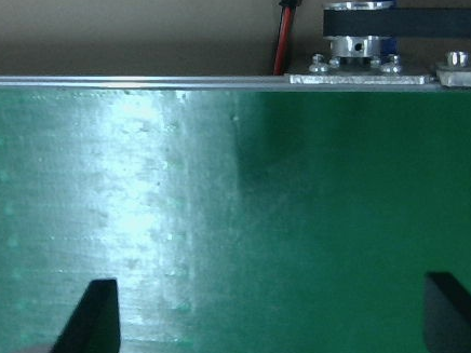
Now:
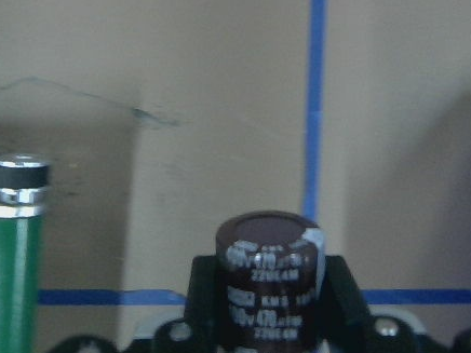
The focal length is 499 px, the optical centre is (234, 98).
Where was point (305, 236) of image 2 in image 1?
moved
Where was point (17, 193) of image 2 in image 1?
out of view
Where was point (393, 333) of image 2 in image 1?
on the gripper
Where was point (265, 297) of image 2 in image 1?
moved
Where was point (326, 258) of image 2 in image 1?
on the gripper
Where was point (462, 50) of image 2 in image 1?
out of view
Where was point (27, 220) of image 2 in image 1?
out of view
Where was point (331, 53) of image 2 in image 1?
out of view
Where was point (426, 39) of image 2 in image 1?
out of view
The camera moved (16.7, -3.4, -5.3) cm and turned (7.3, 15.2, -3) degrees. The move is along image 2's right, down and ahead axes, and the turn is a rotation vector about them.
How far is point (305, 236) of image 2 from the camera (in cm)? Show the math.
In image 1: it moved, so can't triangulate
Estimated depth ≈ 13.2 cm
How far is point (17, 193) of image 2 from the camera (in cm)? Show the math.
In image 1: out of view, so can't triangulate
Estimated depth ≈ 23.4 cm
